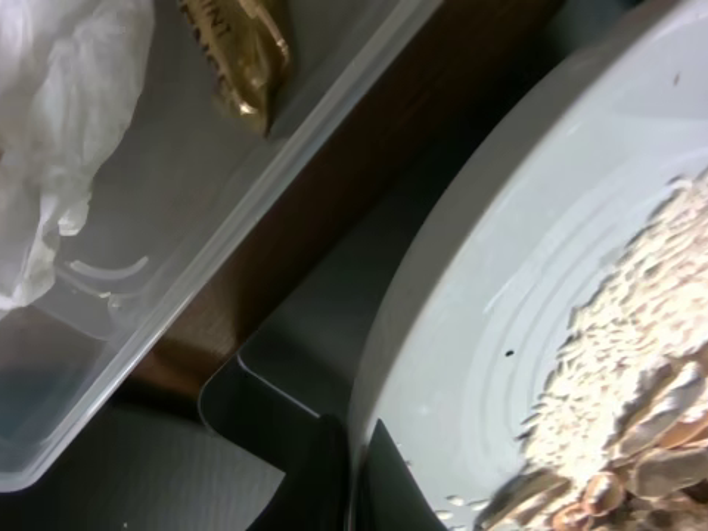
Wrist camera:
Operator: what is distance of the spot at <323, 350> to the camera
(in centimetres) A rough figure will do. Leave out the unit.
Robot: 26
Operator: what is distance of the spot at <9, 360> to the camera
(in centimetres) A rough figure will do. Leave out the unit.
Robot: 19
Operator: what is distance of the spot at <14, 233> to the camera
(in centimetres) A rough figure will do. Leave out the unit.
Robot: 18
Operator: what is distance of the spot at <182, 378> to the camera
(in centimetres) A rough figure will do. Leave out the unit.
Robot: 27
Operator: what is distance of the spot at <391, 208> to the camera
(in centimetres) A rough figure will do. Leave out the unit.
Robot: 22
